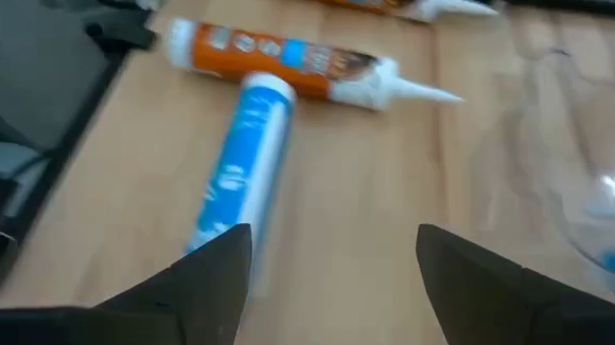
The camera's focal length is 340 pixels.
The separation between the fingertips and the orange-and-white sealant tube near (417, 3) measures 37.6 centimetres.
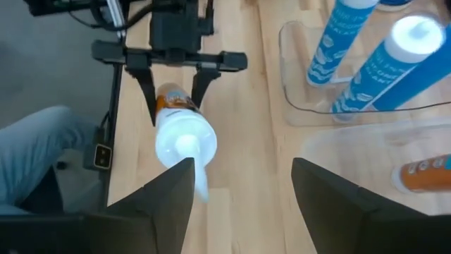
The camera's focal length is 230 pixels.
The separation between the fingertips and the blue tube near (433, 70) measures 32.5 centimetres.
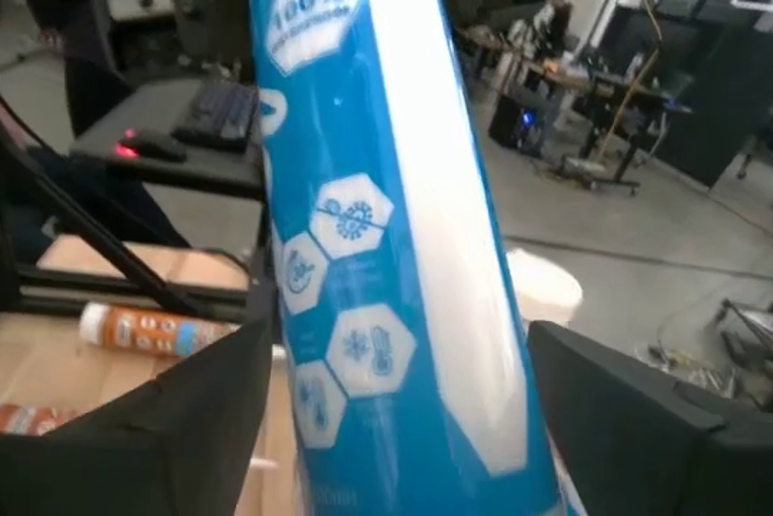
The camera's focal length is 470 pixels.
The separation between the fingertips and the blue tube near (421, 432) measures 2.6 centimetres.
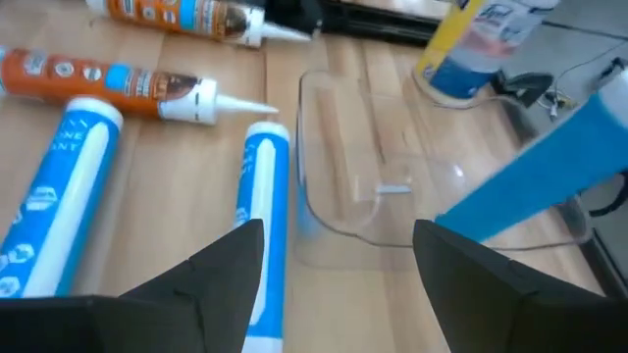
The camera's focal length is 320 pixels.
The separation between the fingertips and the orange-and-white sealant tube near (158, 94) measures 28.8 centimetres.
